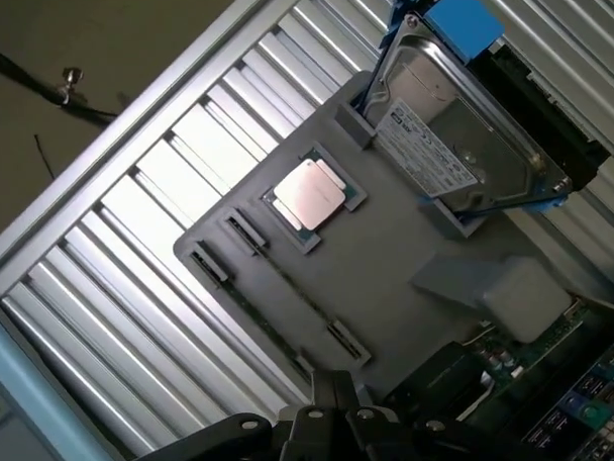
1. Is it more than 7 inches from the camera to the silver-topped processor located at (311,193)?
yes
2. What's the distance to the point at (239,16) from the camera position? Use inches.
12 inches
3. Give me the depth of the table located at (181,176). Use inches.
12 inches
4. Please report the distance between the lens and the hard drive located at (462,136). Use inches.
7 inches
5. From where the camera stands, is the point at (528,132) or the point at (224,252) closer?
the point at (528,132)
